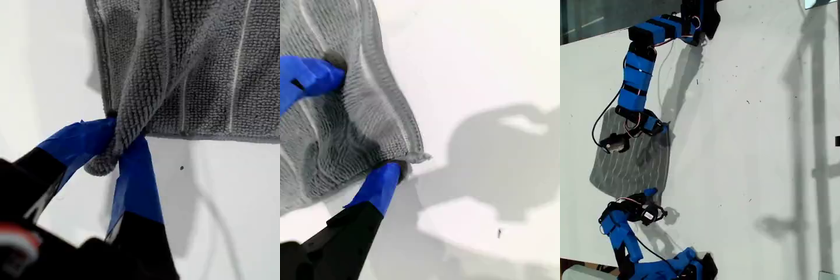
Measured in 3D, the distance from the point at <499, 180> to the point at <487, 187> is 7 millimetres.
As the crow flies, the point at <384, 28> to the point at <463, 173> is 82 millimetres.
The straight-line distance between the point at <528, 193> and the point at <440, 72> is 72 millimetres.
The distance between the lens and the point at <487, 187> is 132 millimetres.
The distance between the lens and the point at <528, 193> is 127 millimetres.
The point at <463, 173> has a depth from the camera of 134 millimetres.
